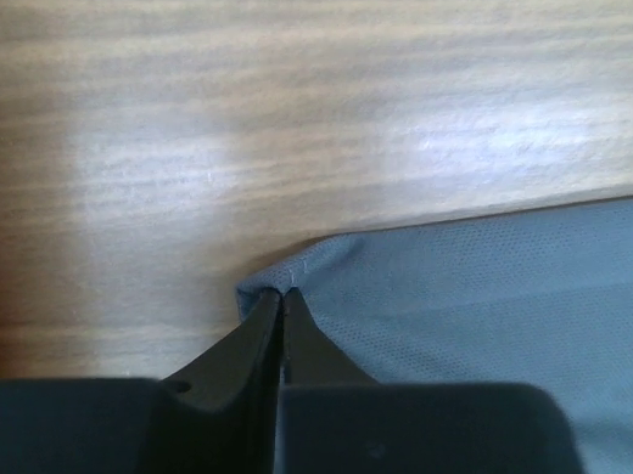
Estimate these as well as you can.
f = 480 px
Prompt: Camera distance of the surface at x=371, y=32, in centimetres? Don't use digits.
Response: fifteen centimetres

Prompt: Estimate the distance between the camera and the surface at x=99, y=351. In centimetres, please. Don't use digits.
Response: sixteen centimetres

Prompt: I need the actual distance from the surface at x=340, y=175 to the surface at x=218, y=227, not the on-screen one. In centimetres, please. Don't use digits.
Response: four centimetres

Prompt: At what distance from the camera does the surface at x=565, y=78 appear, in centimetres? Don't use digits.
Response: sixteen centimetres

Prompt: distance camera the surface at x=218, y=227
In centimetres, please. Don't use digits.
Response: fifteen centimetres

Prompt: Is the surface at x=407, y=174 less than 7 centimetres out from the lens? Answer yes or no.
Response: no

